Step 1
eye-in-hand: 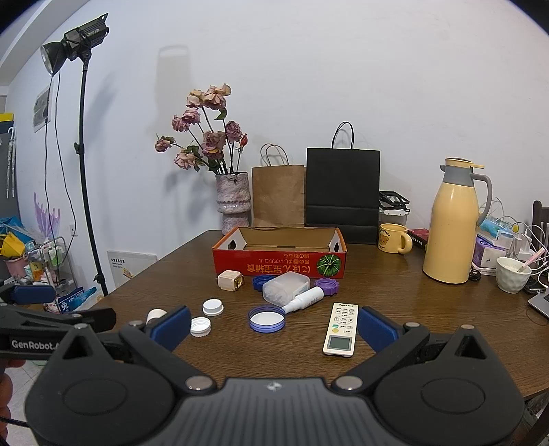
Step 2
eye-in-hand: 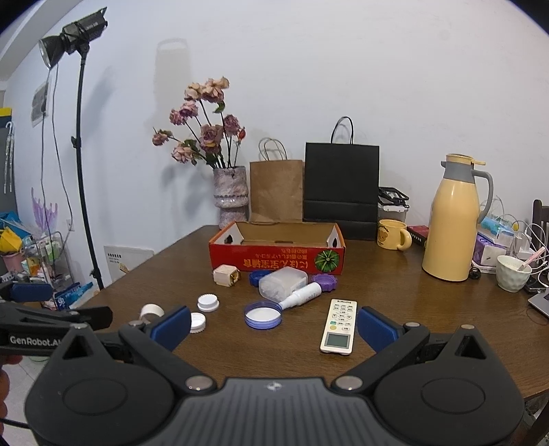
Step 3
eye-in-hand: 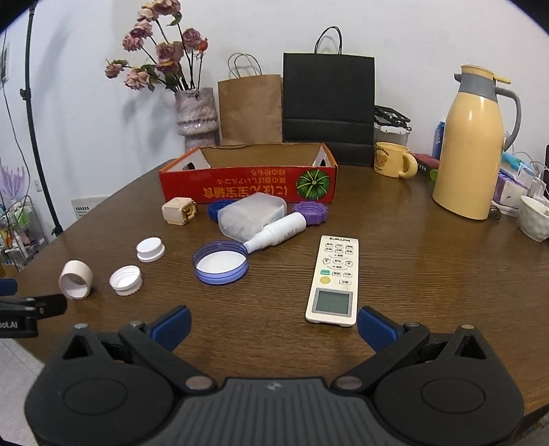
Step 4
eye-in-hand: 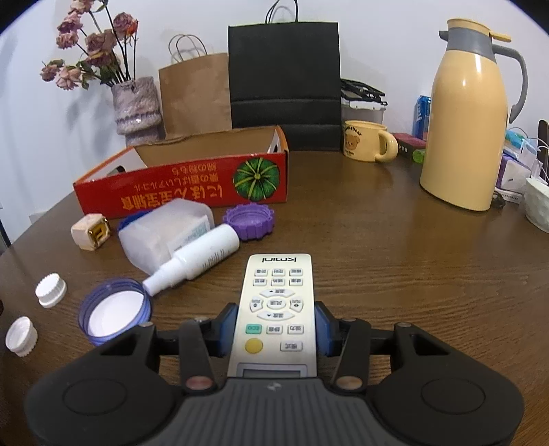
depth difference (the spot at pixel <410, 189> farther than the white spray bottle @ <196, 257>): 16.3 centimetres
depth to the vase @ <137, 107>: 51.6 centimetres
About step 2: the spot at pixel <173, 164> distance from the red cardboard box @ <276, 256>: 75.6 centimetres
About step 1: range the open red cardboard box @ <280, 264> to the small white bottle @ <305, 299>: 15.3 centimetres
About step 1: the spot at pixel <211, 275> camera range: 64.9 centimetres
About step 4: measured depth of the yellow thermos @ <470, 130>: 25.6 centimetres
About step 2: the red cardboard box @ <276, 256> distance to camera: 60.5 centimetres
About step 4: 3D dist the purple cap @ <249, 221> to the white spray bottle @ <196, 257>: 7.4 centimetres
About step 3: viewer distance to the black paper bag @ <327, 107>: 61.3 centimetres
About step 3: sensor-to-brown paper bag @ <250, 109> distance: 69.2 centimetres
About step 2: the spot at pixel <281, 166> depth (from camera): 89.9 centimetres
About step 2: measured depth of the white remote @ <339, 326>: 39.0 centimetres
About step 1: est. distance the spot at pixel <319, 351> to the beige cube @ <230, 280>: 26.8 centimetres
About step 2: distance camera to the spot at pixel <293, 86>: 83.1 centimetres
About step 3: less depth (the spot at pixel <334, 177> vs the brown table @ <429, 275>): The brown table @ <429, 275>
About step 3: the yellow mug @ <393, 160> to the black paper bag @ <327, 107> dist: 22.8 centimetres
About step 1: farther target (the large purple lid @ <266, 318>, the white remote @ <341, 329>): The large purple lid
